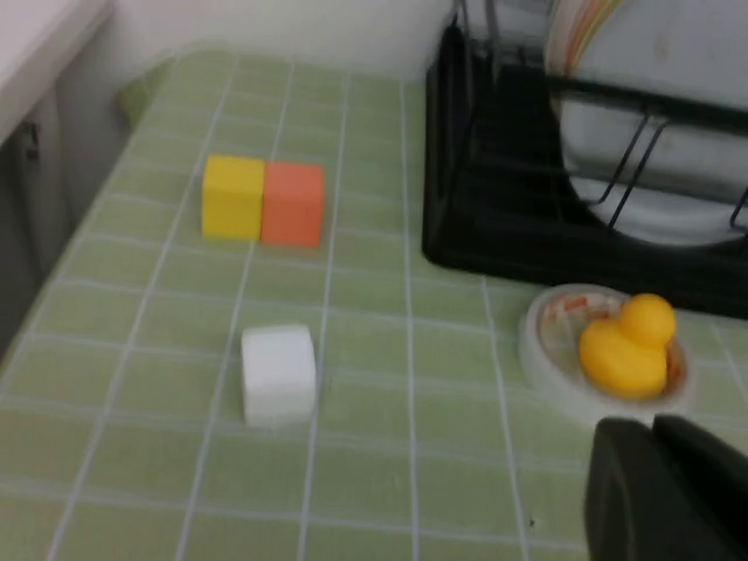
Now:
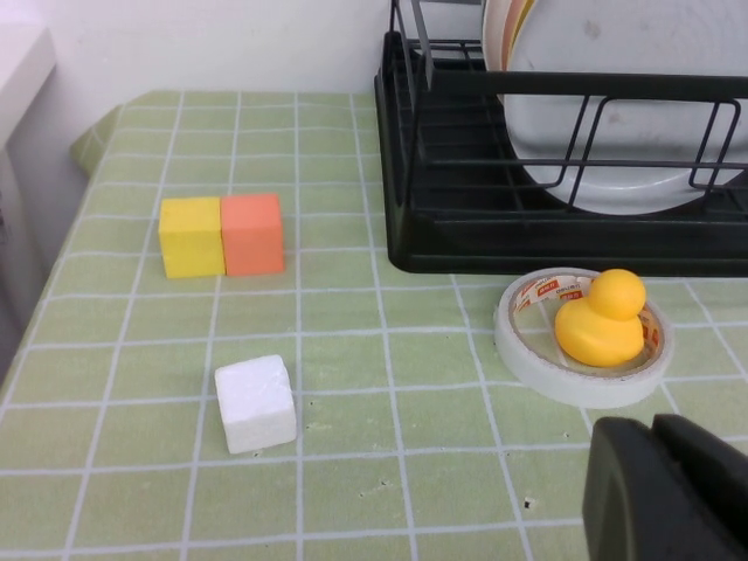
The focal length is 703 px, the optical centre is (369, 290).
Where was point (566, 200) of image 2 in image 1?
[607, 220]
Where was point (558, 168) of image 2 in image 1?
[604, 186]
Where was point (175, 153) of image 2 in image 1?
[223, 113]
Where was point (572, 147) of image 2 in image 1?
[622, 167]
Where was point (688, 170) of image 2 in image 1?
[732, 208]
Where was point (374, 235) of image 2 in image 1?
[410, 224]
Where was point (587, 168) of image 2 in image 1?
[634, 191]
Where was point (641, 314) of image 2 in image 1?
[666, 346]
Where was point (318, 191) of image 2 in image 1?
[359, 172]
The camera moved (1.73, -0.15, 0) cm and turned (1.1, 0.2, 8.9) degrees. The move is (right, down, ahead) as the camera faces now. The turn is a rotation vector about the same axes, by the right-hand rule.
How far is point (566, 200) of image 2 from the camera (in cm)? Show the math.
Match in image 1: (607, 220)
Lens distortion: small
With the camera's turn undone = (607, 220) rotated by (-1.1, -0.2, -8.9) degrees = (591, 198)
Shift in x = 591 − 566 = 25 px
Pixels from centre = 591 − 369 = 222 px
Depth = (focal length × move right − pixels from centre × move ahead) ÷ shift = (703 × 1.73 − 222 × 0) ÷ 25 = (1216.19 − 0) ÷ 25 = 1216.19 ÷ 25 = 48.6 cm
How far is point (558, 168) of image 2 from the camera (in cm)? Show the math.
Match in image 1: (604, 186)
Lens distortion: small
With the camera's turn undone = (604, 186) rotated by (-1.1, -0.2, -8.9) degrees = (583, 165)
Shift in x = 583 − 558 = 25 px
Pixels from centre = 583 − 369 = 214 px
Depth = (focal length × move right − pixels from centre × move ahead) ÷ shift = (703 × 1.73 − 214 × 0) ÷ 25 = (1216.19 − 0) ÷ 25 = 1216.19 ÷ 25 = 48.6 cm
